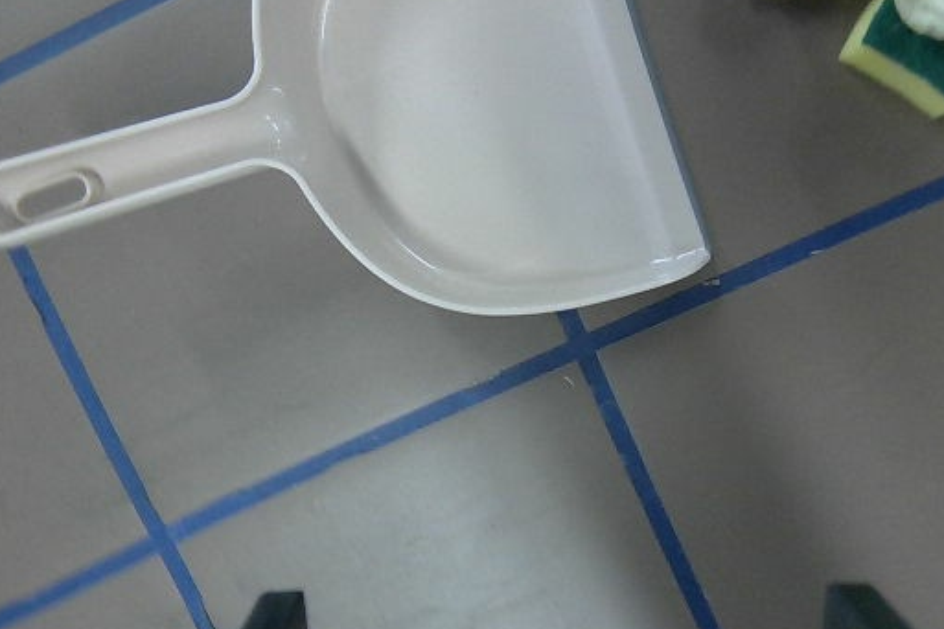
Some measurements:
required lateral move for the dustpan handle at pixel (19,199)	left
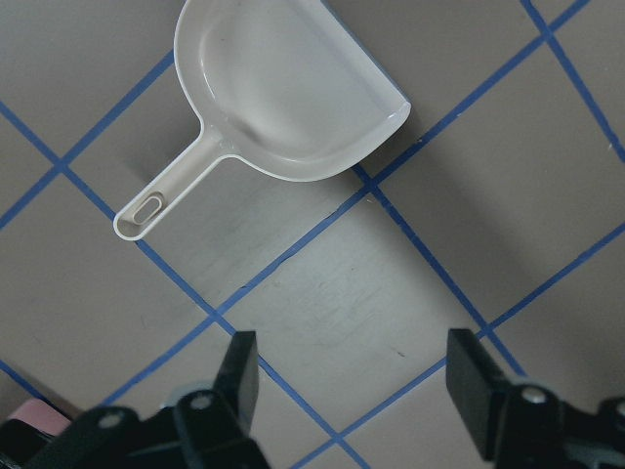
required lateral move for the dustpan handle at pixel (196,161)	left
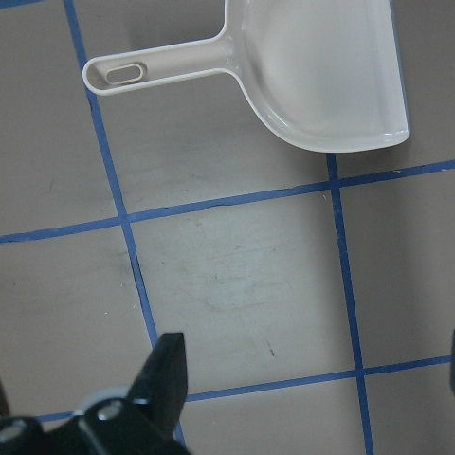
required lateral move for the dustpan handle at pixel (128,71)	left
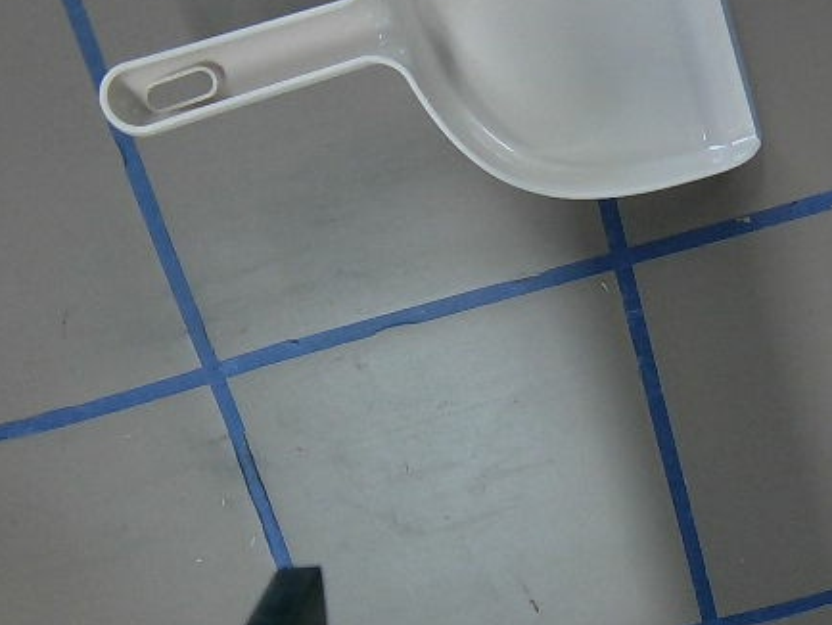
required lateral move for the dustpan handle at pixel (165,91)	left
